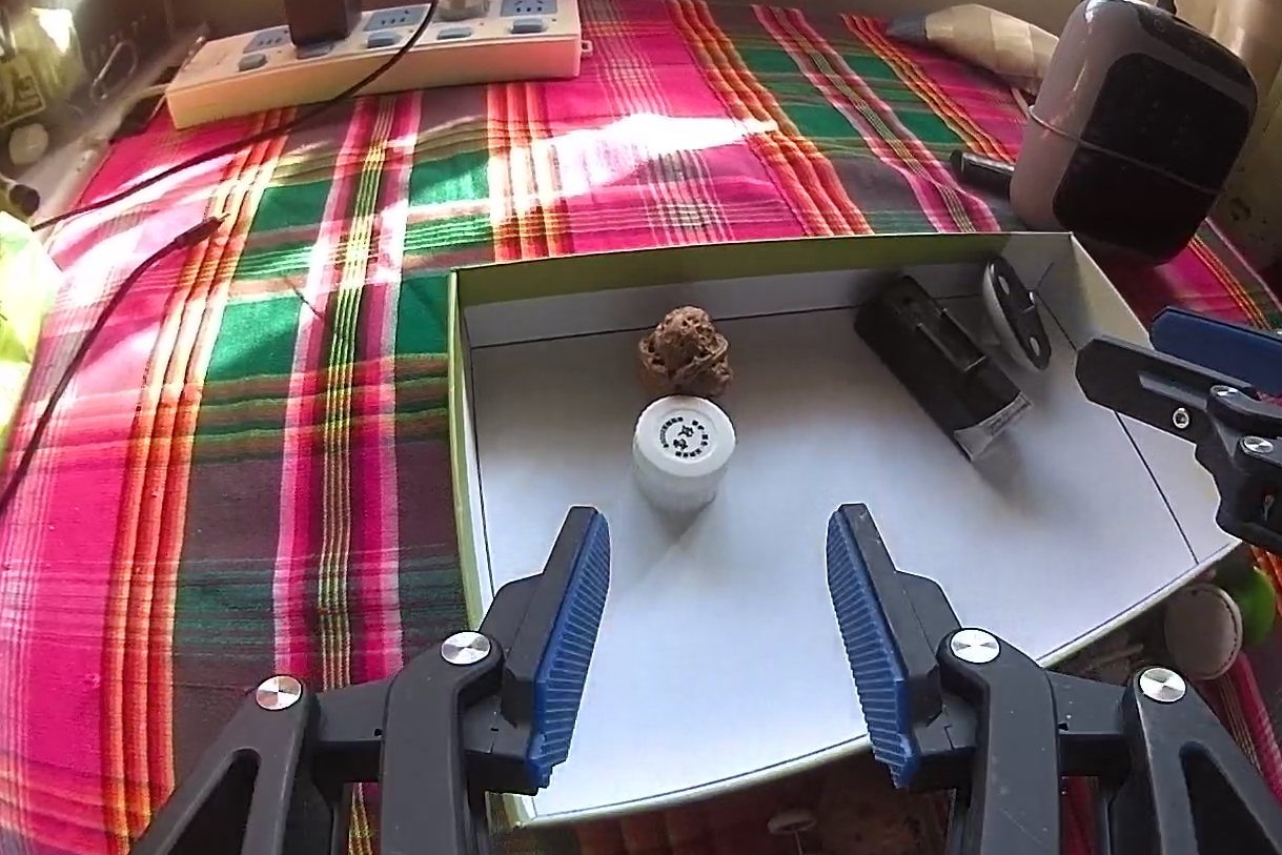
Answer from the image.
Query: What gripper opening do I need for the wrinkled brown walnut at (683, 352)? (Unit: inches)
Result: 1.0 inches
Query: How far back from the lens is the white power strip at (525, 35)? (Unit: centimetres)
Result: 30.5 centimetres
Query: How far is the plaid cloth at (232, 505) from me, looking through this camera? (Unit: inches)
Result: 6.0 inches
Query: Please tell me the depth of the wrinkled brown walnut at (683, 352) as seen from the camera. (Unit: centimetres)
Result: 17.9 centimetres
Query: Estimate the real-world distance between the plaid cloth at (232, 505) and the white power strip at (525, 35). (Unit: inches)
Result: 10.6 inches
